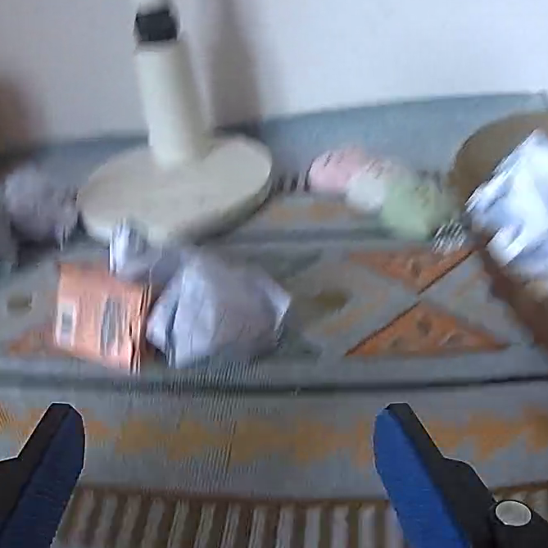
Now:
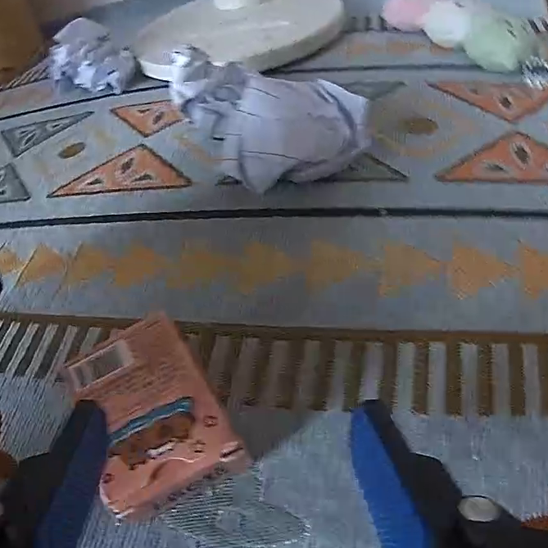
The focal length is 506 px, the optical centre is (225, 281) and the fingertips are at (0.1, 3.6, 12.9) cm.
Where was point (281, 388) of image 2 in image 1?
[209, 545]
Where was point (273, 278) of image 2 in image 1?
[200, 450]
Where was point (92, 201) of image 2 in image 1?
[40, 361]
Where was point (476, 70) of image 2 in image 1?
[390, 239]
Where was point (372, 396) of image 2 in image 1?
out of view
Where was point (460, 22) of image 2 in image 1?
[379, 191]
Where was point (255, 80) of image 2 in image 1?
[188, 260]
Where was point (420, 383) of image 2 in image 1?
[325, 541]
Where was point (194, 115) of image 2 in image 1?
[130, 287]
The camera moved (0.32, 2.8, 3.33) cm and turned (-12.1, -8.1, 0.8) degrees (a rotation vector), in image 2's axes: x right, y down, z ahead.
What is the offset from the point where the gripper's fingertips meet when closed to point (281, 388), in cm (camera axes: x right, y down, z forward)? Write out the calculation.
Match in image 1: (209, 545)
Lens distortion: too large to triangulate
Depth by eye: about 15.6 cm
Right of the camera = (x - centre x) * depth / focal length = (281 - 225) * 15.6 / 506 = 1.7 cm
Down from the camera = (y - centre y) * depth / focal length = (388 - 281) * 15.6 / 506 = 3.3 cm
From the fingertips = (right, down, depth) - fingertips = (1.7, 3.3, 15.6) - (0.1, 3.6, 12.9) = (1.6, -0.3, 2.7) cm
Would closing now pinch that exact spot? no
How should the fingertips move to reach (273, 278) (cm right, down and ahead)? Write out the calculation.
Match in image 1: (200, 450)
Lens distortion: too large to triangulate
Depth by eye: about 18.6 cm
Right of the camera = (x - centre x) * depth / focal length = (273 - 225) * 18.6 / 506 = 1.8 cm
Down from the camera = (y - centre y) * depth / focal length = (278 - 281) * 18.6 / 506 = -0.1 cm
From the fingertips = (right, down, depth) - fingertips = (1.8, -0.1, 18.6) - (0.1, 3.6, 12.9) = (1.7, -3.7, 5.7) cm
Would closing now pinch that exact spot? no
